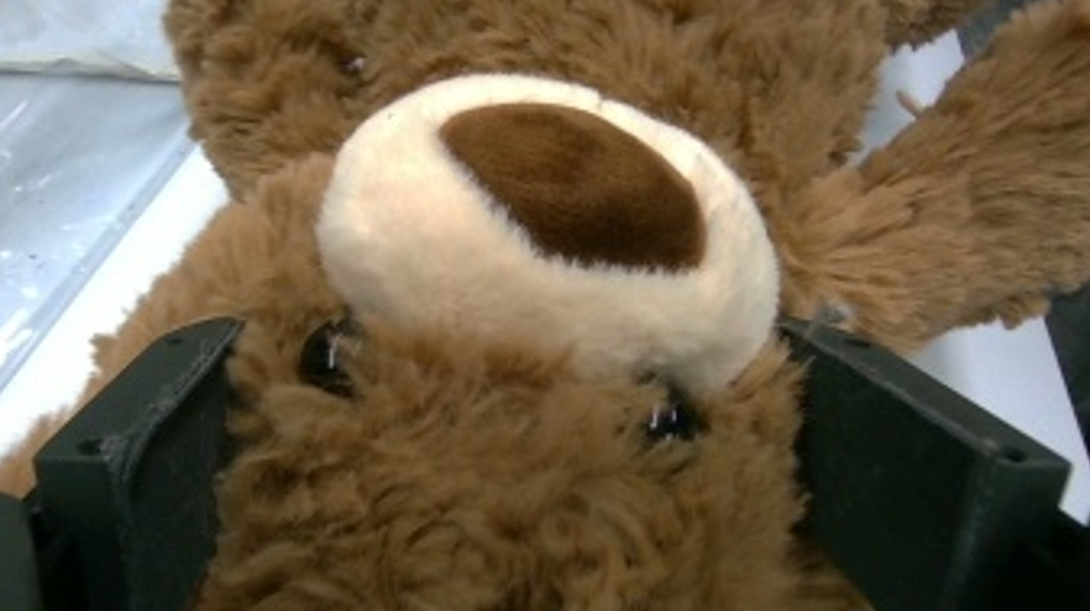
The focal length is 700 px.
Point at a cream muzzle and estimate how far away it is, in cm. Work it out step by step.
Location: (454, 266)
Edge pixels: (338, 168), (777, 281)
Apparent span = sqrt((777 - 338)^2 + (281 - 168)^2) = 453 px
Physical span: about 5.5 cm
Depth = focal length * physical span / apparent span = 700 * 5.5 / 453 = 8.5 cm
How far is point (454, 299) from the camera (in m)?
0.080
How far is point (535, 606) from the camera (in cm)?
7.4
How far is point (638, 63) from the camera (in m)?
0.134
